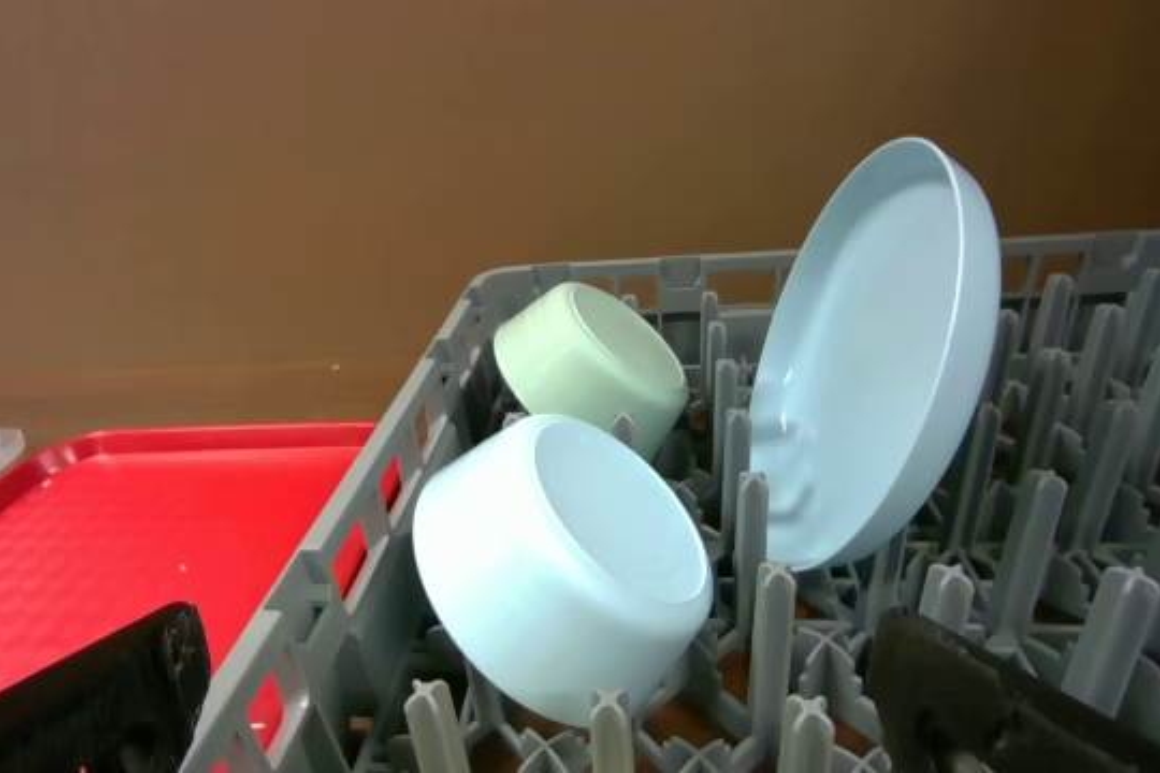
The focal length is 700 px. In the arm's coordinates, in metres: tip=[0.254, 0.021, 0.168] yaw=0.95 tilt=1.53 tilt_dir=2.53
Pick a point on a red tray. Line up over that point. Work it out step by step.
Red tray: pixel (147, 518)
Spot straight below the gripper: below the image
Offset right in the image ≈ -0.275 m
Offset up in the image ≈ 0.290 m
Image right, in the arm's axes = (cos(yaw), sin(yaw)) = (cos(0.95), sin(0.95)) = (0.582, 0.813)
Image up, in the arm's axes = (-sin(yaw), cos(yaw)) = (-0.813, 0.582)
Move = offset right * image right + offset up * image up = -0.275 * (0.582, 0.813) + 0.290 * (-0.813, 0.582) = (-0.396, -0.055) m
Goal = tip + move = (0.254, 0.021) + (-0.396, -0.055) = (-0.142, -0.034) m
Length of the move = sqrt((-0.396)^2 + (-0.055)^2) = 0.400 m
Lined up already (within 0.02 m)? 0.400 >= 0.02, so no
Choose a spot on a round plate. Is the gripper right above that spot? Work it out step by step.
Round plate: pixel (886, 312)
Spot straight below the gripper: below the image
Offset right in the image ≈ 0.153 m
Offset up in the image ≈ 0.233 m
Image right, in the arm's axes = (cos(yaw), sin(yaw)) = (cos(0.95), sin(0.95)) = (0.582, 0.813)
Image up, in the arm's axes = (-sin(yaw), cos(yaw)) = (-0.813, 0.582)
Move = offset right * image right + offset up * image up = 0.153 * (0.582, 0.813) + 0.233 * (-0.813, 0.582) = (-0.100, 0.260) m
Goal = tip + move = (0.254, 0.021) + (-0.100, 0.260) = (0.154, 0.281) m
Length of the move = sqrt((-0.100)^2 + 0.260^2) = 0.279 m
Lined up (within 0.02 m)? 0.279 >= 0.02, so no
